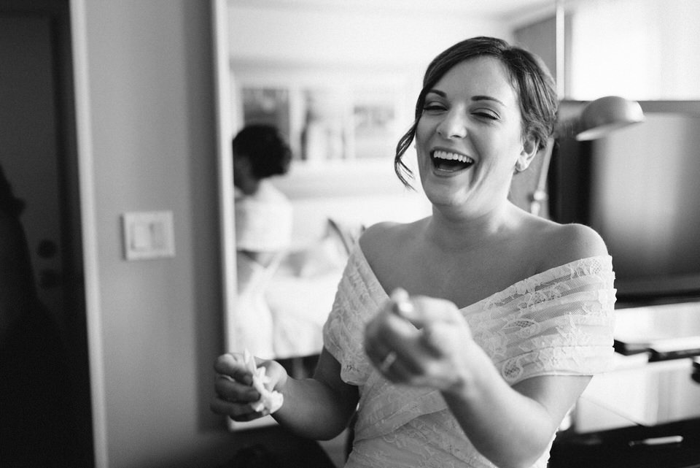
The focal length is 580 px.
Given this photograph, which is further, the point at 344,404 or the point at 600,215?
the point at 600,215

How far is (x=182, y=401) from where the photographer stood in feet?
5.06

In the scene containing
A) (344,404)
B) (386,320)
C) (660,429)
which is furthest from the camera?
(660,429)

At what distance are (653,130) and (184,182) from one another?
1.25 meters

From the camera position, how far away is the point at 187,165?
1.48 metres

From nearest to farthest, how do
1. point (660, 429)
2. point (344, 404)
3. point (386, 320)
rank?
point (386, 320) < point (344, 404) < point (660, 429)

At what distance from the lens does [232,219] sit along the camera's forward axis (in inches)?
59.1

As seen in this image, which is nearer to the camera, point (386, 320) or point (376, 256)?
point (386, 320)

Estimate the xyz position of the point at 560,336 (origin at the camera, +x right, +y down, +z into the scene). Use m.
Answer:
(0.33, 0.16, 0.91)

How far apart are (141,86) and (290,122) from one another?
379 mm

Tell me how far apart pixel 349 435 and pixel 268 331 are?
14.2 inches

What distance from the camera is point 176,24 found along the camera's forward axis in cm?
145

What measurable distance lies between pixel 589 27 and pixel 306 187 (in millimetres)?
1029

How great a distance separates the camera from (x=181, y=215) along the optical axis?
149 centimetres

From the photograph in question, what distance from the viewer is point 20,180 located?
1.36 metres

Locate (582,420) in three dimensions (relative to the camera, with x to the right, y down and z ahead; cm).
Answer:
(63, 50, 156)

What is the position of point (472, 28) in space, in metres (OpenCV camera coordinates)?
(0.35, -0.58, 1.63)

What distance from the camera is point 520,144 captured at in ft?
3.41

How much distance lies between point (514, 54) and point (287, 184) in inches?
27.2

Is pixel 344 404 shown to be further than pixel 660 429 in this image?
No

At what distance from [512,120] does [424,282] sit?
1.12 ft

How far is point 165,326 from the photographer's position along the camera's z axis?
4.93ft

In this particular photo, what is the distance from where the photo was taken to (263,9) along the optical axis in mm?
1484
